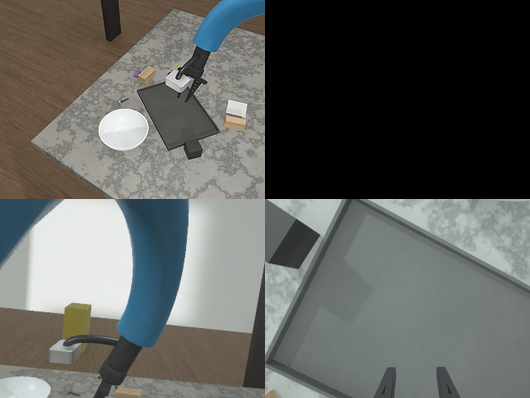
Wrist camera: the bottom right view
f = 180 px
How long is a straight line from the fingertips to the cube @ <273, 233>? about 5.2 inches
